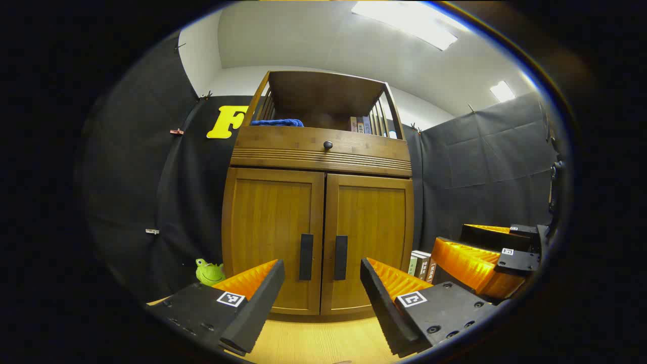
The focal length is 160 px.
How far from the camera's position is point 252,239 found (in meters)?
0.39

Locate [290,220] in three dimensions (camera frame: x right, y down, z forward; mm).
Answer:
(-85, 110, 414)

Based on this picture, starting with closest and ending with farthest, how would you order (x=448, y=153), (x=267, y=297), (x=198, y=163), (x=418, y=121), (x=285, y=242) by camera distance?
1. (x=267, y=297)
2. (x=285, y=242)
3. (x=198, y=163)
4. (x=448, y=153)
5. (x=418, y=121)

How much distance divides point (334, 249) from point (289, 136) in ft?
1.30

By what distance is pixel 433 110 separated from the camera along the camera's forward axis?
1794mm

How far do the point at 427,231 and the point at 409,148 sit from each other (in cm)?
80.6

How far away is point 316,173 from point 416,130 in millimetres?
1360

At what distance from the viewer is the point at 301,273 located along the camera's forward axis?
0.35m

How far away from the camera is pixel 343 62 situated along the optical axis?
1.56 m

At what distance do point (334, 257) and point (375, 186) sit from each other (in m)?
0.25

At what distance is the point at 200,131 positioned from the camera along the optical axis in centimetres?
80.0

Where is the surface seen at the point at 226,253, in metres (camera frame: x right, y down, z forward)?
(-0.266, 0.219, 0.355)

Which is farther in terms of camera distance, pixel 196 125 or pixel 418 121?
pixel 418 121

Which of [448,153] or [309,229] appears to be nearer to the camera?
[309,229]

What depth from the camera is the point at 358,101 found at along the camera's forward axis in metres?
0.78

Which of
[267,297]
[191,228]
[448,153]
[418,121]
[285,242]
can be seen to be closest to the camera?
[267,297]

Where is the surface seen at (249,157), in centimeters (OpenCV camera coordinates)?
(-21.2, -8.8, 43.3)

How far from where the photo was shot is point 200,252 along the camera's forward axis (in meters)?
0.67

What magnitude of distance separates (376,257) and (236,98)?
4.521 ft

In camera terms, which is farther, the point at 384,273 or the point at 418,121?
the point at 418,121

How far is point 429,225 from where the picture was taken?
104.4cm

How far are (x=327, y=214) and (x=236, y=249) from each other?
28.4 centimetres

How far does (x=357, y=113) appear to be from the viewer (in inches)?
34.62
